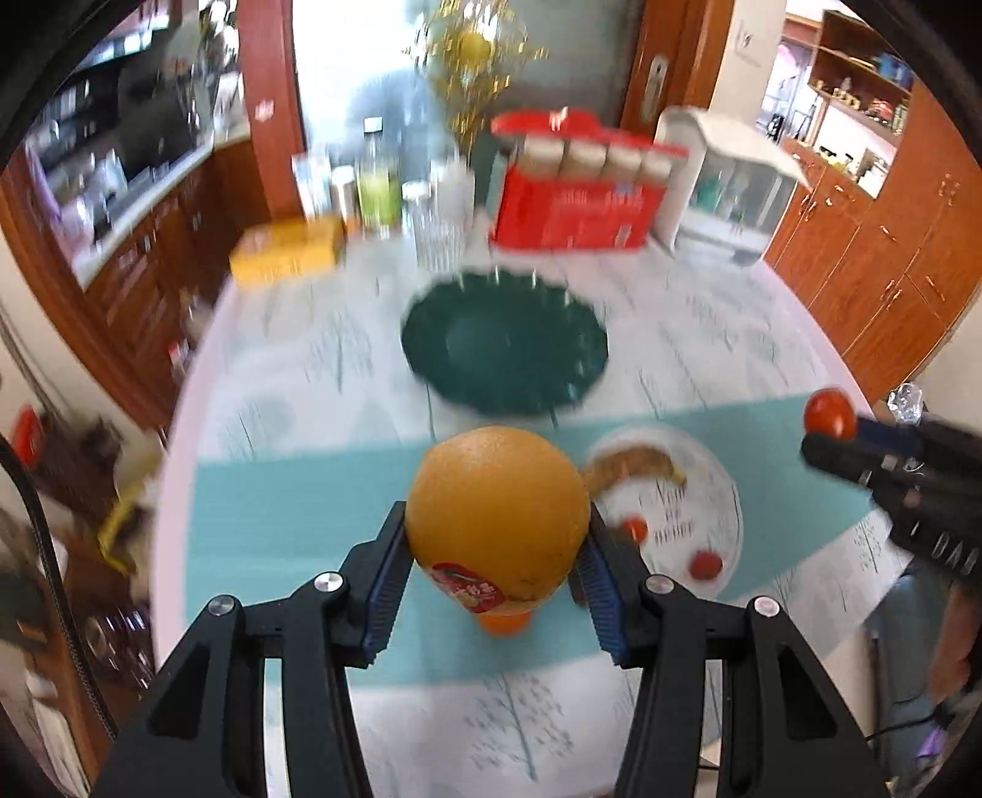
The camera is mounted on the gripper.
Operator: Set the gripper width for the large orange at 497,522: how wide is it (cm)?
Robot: 4.6 centimetres
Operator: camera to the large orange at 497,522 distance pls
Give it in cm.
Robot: 8.5 centimetres
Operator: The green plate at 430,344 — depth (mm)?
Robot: 427 millimetres
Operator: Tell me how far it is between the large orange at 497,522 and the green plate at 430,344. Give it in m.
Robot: 0.366 metres
